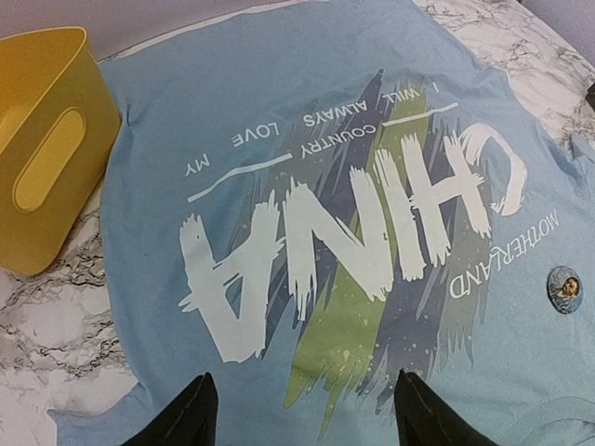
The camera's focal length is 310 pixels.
For point (109, 150) versus point (338, 346), the deeper object is point (109, 150).
The picture puts point (278, 79) at a depth of 11.7 inches.
Along the camera's viewing axis, point (338, 401) is 7.1 inches out.
The camera is separated from point (375, 335) by 7.7 inches.
From the viewpoint of this photo, point (324, 68) is 12.1 inches away.
Taking depth into account, point (109, 150) and point (338, 401) are 10.9 inches apart.
From the viewpoint of this photo, point (401, 32) is 13.7 inches away.
